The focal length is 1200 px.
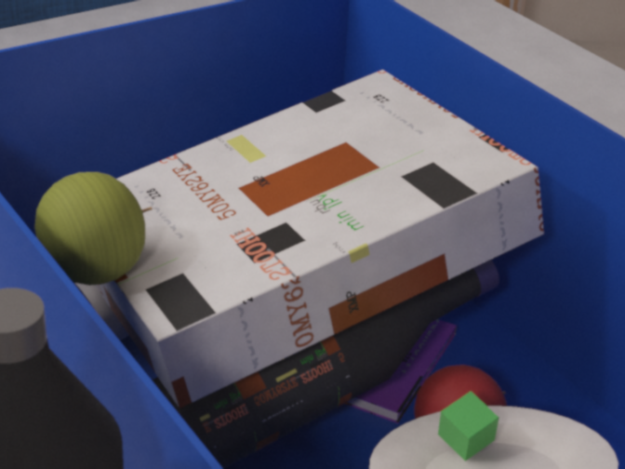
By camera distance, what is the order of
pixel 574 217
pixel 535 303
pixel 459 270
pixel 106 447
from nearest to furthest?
pixel 106 447 → pixel 459 270 → pixel 574 217 → pixel 535 303

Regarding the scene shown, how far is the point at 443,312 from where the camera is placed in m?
0.889

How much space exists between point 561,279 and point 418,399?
0.514 feet

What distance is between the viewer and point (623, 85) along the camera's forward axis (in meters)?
1.392

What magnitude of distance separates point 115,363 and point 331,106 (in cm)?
38.1

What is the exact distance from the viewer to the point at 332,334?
79.5 centimetres

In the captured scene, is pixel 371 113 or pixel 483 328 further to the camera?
pixel 483 328

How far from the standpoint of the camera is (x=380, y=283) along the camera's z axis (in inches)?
31.31

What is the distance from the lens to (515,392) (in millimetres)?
930

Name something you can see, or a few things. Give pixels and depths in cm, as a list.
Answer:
- block (468, 425): 76.3 cm
- box (312, 229): 80.2 cm

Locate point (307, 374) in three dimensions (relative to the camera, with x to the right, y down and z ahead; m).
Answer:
(-0.003, 0.095, 0.815)

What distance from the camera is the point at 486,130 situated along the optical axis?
0.944 metres

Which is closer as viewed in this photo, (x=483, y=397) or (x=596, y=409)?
(x=483, y=397)

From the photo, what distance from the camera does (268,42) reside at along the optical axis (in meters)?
1.026

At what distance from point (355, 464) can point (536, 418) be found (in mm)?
136

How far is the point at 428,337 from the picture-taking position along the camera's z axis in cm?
96.4

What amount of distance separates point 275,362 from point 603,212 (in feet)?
0.850

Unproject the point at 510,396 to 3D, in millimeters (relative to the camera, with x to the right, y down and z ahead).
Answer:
(152, 125, 925)
